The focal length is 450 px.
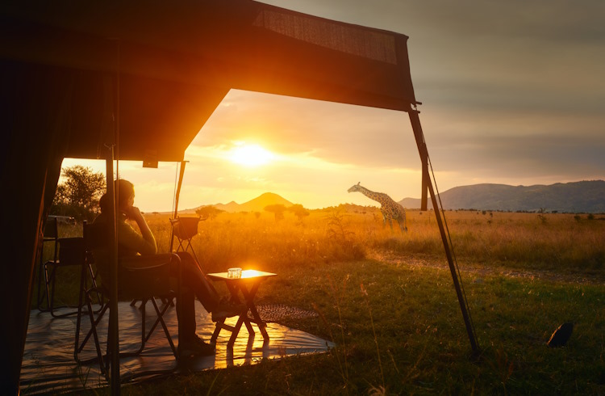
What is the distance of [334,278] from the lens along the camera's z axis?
7.43m

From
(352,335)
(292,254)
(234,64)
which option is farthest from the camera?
(292,254)

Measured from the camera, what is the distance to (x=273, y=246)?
9.81m

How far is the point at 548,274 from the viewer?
8.38 metres

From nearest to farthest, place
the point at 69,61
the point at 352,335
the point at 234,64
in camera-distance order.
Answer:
the point at 69,61 < the point at 234,64 < the point at 352,335

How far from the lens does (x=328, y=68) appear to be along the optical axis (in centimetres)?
317

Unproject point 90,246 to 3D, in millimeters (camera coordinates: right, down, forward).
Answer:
(-1478, 341, 3135)

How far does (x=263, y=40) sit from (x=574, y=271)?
837 centimetres

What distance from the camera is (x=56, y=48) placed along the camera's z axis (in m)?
2.44

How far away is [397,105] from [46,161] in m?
2.47

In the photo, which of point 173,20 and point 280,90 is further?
point 280,90

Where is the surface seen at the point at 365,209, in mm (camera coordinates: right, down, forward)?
(9779, 1806, 69375)

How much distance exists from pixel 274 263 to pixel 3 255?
6.50m

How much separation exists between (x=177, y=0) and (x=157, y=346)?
8.94 ft

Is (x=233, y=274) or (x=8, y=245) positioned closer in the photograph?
(x=8, y=245)

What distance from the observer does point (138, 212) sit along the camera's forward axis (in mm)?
3738

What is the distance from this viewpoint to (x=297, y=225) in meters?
19.7

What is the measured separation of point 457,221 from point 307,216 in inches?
400

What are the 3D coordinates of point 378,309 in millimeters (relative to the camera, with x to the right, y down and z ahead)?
(886, 1298, 5219)

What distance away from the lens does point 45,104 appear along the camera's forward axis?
2.69 m

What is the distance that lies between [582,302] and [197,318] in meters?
4.75

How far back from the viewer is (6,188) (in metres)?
2.50

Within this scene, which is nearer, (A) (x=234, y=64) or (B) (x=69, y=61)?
(B) (x=69, y=61)
